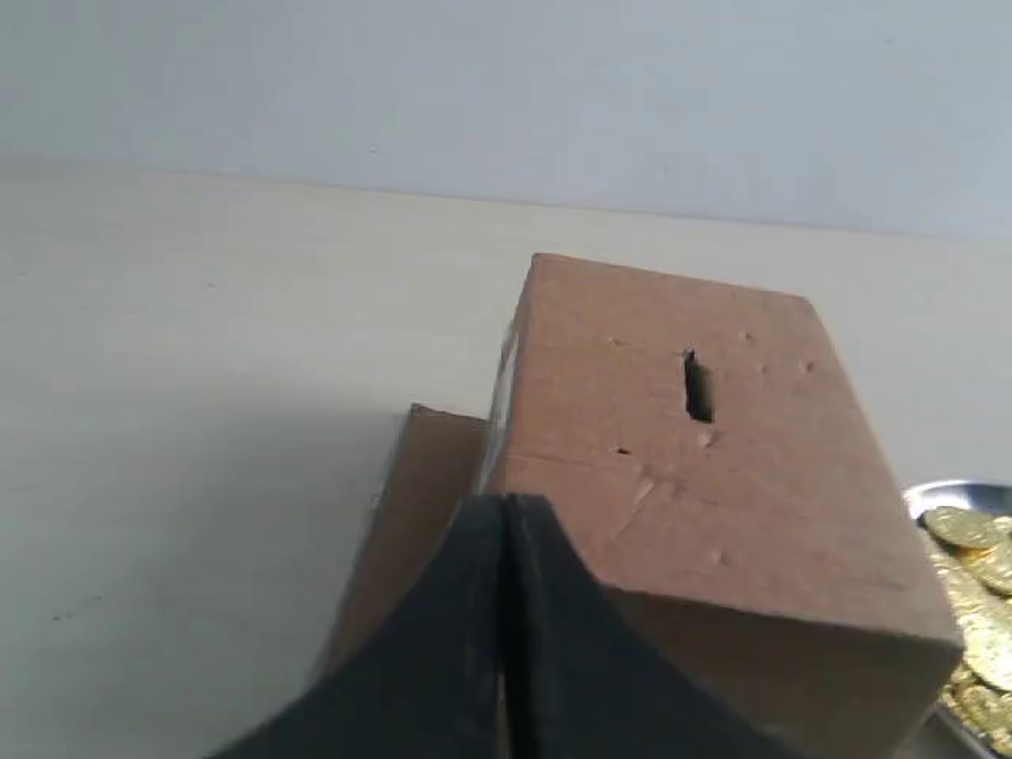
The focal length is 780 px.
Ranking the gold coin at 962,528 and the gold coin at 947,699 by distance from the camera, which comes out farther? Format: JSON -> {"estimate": "gold coin at 962,528"}
